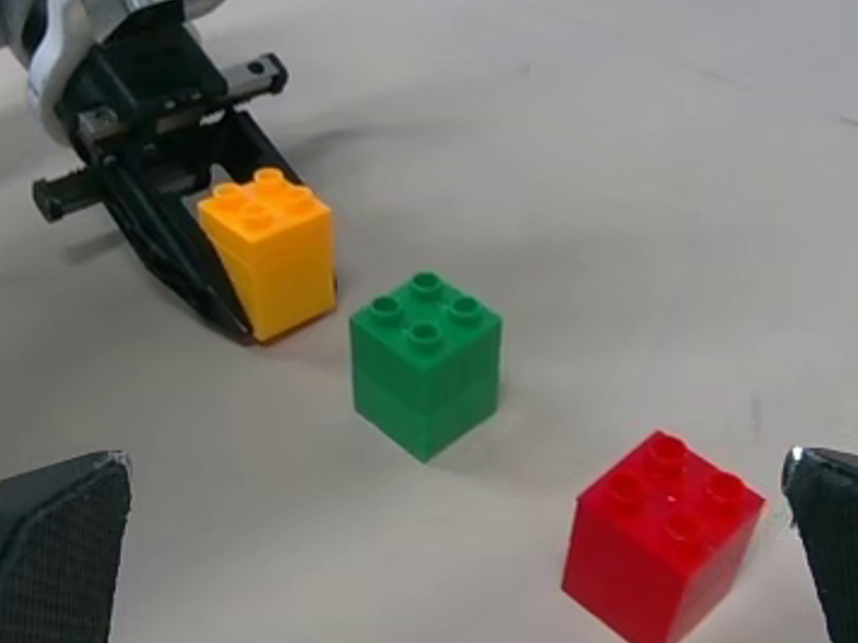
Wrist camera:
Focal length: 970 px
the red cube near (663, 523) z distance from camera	20 cm
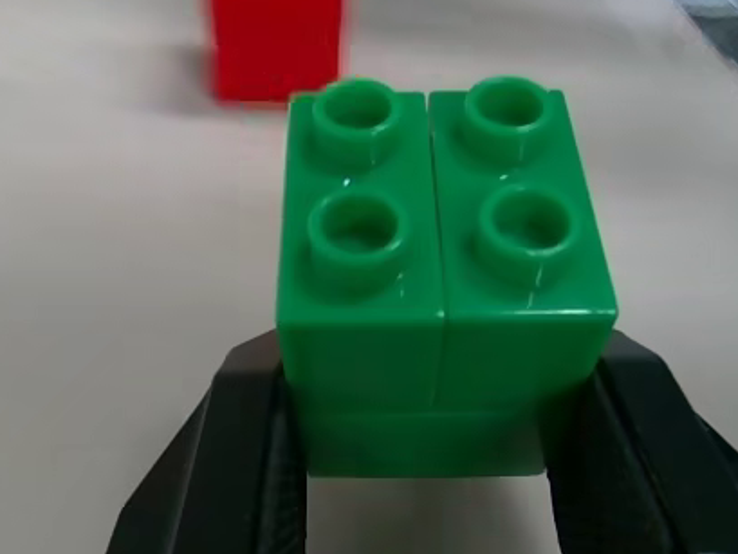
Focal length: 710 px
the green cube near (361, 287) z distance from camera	7 cm
